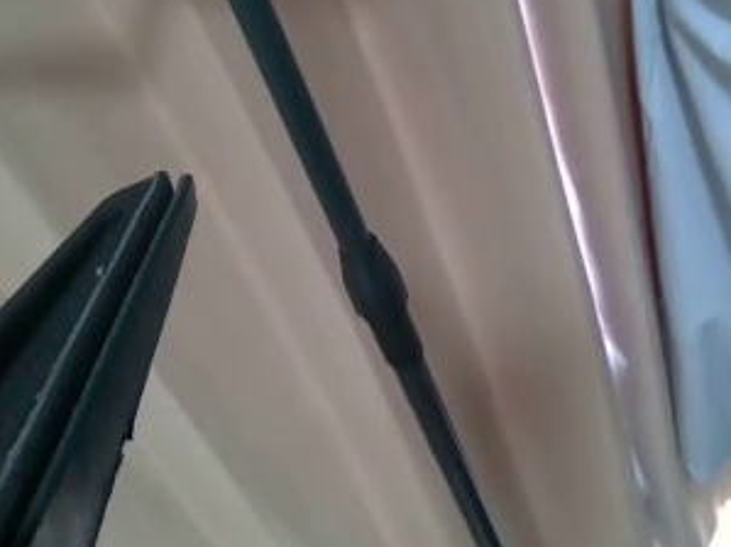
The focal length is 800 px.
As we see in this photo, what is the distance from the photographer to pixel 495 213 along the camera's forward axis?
72.6 cm

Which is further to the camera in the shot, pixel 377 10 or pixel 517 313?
pixel 517 313

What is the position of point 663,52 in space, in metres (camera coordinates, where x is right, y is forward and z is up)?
(0.231, 0.601, 0.173)

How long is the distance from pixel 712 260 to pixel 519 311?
197 mm

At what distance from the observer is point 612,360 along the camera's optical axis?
0.844m

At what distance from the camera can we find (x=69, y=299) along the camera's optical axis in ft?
0.393

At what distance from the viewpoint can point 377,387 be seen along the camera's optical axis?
0.801 meters

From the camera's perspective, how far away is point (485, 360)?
903mm

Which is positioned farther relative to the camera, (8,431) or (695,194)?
(695,194)

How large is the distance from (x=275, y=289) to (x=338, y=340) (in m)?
0.078

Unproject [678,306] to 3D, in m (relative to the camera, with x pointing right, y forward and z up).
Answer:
(0.301, 0.757, -0.032)

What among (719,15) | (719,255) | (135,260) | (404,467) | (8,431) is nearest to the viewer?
(8,431)

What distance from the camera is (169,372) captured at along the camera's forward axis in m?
0.768

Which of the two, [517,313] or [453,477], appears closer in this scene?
[453,477]

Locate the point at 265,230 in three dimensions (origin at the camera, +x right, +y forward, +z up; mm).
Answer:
(-87, 693, 38)

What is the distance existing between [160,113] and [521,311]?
402mm

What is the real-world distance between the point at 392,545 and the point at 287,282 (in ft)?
1.662

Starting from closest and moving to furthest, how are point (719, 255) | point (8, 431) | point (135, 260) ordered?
point (8, 431), point (135, 260), point (719, 255)

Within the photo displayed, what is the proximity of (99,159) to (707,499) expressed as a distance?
907mm

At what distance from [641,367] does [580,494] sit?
0.260 metres

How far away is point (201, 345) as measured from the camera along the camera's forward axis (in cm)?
77.2

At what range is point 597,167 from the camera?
0.668 meters

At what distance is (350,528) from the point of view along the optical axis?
1.030m
